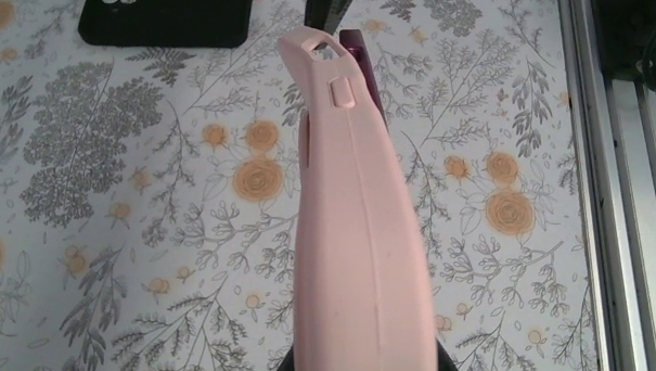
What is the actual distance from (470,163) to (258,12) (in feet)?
0.814

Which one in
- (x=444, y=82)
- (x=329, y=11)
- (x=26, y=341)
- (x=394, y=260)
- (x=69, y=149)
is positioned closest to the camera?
(x=394, y=260)

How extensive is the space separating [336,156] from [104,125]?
37.6cm

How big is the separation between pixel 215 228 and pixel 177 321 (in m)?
0.071

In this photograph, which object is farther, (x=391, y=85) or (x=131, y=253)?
(x=391, y=85)

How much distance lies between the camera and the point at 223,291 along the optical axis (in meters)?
0.342

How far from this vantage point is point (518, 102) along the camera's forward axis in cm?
41.5

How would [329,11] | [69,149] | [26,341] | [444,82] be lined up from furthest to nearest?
[444,82], [69,149], [26,341], [329,11]

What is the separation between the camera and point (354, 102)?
0.086m

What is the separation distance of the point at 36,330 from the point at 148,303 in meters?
0.073

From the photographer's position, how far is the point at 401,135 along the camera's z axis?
0.399 meters

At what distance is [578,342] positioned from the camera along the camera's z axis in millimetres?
328

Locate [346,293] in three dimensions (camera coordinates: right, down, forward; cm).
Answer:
(0.2, 1.4, 6.2)

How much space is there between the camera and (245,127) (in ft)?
1.313

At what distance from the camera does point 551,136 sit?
0.401m

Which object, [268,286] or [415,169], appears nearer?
[268,286]

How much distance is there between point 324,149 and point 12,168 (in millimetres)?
392

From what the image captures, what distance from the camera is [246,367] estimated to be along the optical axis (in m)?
0.321

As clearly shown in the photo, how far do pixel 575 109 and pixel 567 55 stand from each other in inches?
2.46

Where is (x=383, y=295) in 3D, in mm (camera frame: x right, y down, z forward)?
(7, 14, 62)

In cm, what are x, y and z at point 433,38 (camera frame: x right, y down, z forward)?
(10.2, -14.2, 44.5)

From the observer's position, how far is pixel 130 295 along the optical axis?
0.341m
